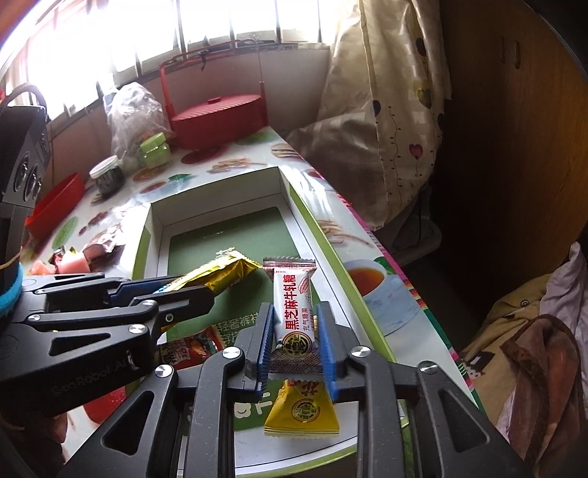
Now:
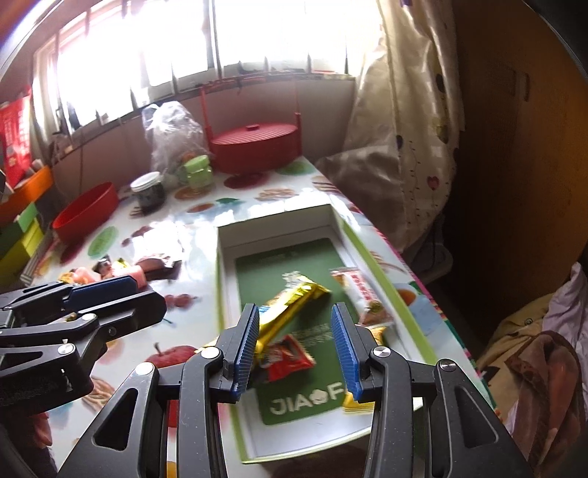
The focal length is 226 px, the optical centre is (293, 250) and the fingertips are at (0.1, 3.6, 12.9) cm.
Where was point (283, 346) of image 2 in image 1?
[195, 342]
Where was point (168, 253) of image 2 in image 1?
[109, 238]
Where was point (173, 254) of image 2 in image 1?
[115, 239]
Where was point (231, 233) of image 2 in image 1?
[166, 208]
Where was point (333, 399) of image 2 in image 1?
[258, 413]
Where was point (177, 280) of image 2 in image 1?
[118, 265]
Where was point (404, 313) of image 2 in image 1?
[356, 301]
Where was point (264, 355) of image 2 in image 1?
[168, 352]
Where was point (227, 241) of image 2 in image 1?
[165, 218]
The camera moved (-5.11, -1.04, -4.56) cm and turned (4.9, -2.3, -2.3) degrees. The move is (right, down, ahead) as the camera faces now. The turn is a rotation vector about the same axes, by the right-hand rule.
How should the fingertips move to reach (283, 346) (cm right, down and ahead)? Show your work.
In image 1: (195, 342)
Lens distortion: too large to triangulate
Estimated depth ~ 16.9 cm
Right of the camera ~ -0.8 cm
Down from the camera ~ 7.7 cm
From the fingertips = (right, down, depth) - fingertips = (-0.8, 7.7, 16.9) - (0.1, 3.6, 12.9) = (-0.9, 4.1, 4.0) cm
Between the fingers? no
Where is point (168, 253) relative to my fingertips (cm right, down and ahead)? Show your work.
In image 1: (109, 238)
Lens distortion: too large to triangulate
Estimated depth ~ 26.8 cm
Right of the camera ~ -16.6 cm
Down from the camera ~ 0.5 cm
From the fingertips = (right, down, depth) - fingertips = (-16.6, 0.5, 26.8) - (0.1, 3.6, 12.9) = (-16.7, -3.1, 13.9) cm
Between the fingers? no
